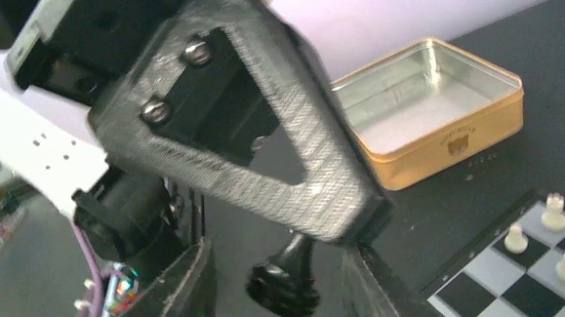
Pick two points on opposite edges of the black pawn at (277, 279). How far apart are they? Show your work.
Physical size ≈ 1.6 cm
Opposite edges: (248, 283), (312, 276)
Size in pixels = √((312 - 248)² + (283 - 276)²) = 64 px
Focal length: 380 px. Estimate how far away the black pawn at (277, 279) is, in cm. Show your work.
Depth = focal length · physical size / size in pixels = 380 · 1.6 / 64 = 9.5 cm
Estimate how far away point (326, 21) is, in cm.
65.2
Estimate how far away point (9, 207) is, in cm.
68.9
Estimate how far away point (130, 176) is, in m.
0.384
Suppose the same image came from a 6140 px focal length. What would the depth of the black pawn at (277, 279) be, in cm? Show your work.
Depth = focal length · physical size / size in pixels = 6140 · 1.6 / 64 = 153.5 cm
